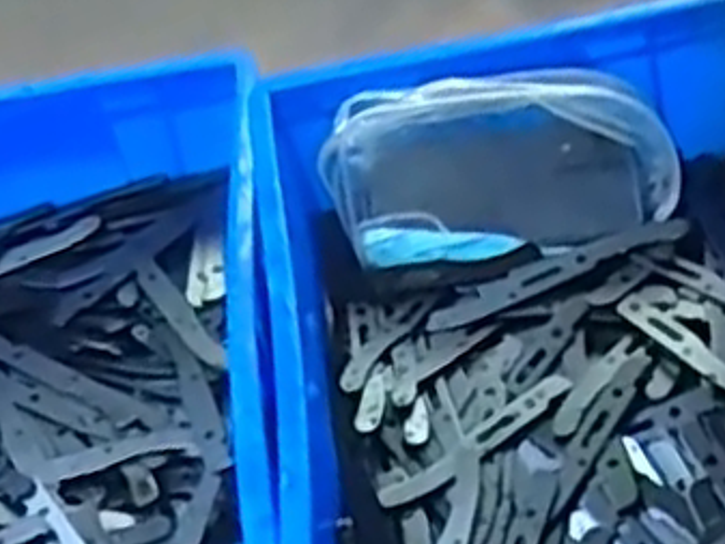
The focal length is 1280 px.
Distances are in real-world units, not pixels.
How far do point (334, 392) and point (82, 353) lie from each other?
0.556 feet

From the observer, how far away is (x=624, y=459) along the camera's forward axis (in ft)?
2.18

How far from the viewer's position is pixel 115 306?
0.79 metres

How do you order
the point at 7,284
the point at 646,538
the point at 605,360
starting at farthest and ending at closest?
the point at 7,284 → the point at 605,360 → the point at 646,538

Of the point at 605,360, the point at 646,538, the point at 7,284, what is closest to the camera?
the point at 646,538

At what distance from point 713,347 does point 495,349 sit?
119mm

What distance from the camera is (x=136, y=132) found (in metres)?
0.83

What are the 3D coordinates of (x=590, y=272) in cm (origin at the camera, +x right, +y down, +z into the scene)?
(13.2, 0.0, 73.9)

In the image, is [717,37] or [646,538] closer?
[646,538]

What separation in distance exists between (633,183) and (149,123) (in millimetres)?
311

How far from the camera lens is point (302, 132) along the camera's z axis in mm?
789

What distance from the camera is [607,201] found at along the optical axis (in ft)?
2.48

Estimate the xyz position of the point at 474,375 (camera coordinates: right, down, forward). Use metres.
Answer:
(0.063, 0.057, 0.716)

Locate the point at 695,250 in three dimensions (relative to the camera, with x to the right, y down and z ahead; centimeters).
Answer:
(19.2, -1.2, 73.4)

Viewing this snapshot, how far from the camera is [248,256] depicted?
69.2 cm

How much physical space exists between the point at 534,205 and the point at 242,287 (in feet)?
0.62

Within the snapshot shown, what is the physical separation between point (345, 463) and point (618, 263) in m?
0.20

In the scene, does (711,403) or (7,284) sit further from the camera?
(7,284)

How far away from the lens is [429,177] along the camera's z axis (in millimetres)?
759

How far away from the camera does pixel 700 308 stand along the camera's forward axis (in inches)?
27.90

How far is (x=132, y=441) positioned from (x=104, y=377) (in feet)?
0.20

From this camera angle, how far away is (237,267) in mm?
689
